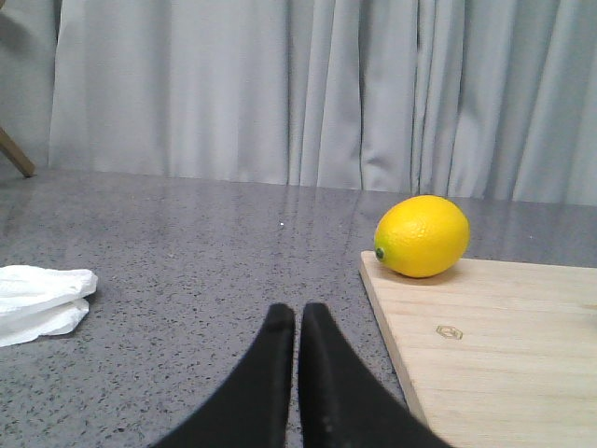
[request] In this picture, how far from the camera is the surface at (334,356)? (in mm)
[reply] About 87 millimetres from the camera.
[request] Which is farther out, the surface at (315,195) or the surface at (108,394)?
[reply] The surface at (315,195) is more distant.
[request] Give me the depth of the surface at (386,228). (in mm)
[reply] 373 millimetres or so.
